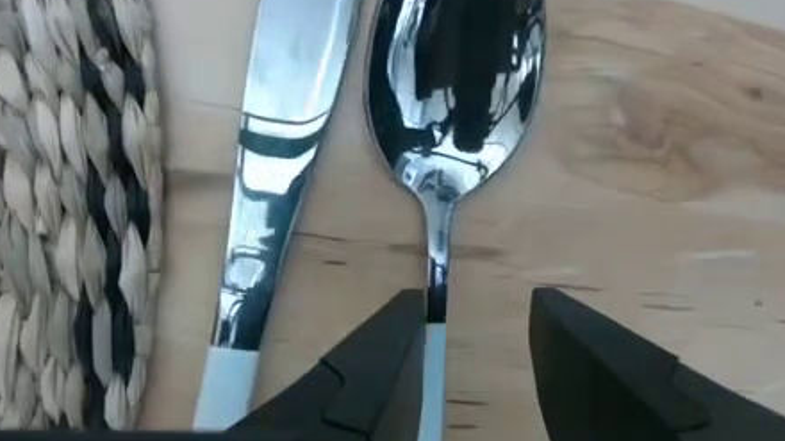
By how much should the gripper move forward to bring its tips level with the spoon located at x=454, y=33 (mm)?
24 millimetres in the pointing direction.
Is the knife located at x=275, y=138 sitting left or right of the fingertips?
Left, I think.
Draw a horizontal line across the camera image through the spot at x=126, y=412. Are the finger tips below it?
Nope.
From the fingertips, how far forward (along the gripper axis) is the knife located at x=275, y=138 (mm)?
16 millimetres or so.
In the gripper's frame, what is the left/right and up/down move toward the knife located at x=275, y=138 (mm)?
The gripper should go 39 millimetres to the left and 29 millimetres up.
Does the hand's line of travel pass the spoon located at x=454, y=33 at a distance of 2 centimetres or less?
nope
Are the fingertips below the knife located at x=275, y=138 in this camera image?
Yep.
